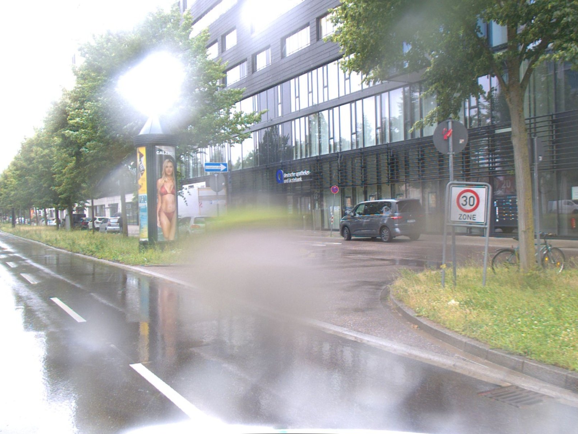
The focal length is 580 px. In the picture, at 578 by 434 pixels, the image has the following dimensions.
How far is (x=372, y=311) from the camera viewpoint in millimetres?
9175

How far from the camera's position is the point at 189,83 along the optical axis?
25.9m

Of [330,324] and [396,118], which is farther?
[396,118]

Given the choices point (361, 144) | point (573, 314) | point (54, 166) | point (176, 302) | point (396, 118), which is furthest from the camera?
point (54, 166)

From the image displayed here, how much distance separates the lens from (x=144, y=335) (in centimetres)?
2194

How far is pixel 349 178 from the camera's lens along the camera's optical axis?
126 ft

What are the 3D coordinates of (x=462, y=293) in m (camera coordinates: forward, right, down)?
(9.41, 2.80, 1.17)

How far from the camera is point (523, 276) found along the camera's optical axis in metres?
10.3

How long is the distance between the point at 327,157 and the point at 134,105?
1818cm

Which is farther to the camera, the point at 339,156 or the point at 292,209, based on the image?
the point at 292,209

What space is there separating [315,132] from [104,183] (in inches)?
595

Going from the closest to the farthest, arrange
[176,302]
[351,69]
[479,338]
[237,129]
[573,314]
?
[479,338] < [573,314] < [351,69] < [176,302] < [237,129]

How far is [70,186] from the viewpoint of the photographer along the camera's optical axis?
44946mm

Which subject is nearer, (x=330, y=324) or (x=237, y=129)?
(x=330, y=324)

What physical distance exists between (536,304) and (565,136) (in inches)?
765

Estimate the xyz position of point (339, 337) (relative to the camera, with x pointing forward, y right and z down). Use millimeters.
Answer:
(7455, 643, 1463)

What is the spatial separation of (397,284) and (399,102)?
2563 cm

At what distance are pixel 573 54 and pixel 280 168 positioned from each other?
39270mm

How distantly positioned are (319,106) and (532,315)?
34.3 metres

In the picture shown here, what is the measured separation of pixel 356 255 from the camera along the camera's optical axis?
67.7 ft

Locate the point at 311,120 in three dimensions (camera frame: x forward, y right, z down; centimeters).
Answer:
(4249, 165, -670)

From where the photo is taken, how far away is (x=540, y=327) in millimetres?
6425

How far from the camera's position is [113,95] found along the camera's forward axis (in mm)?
25723
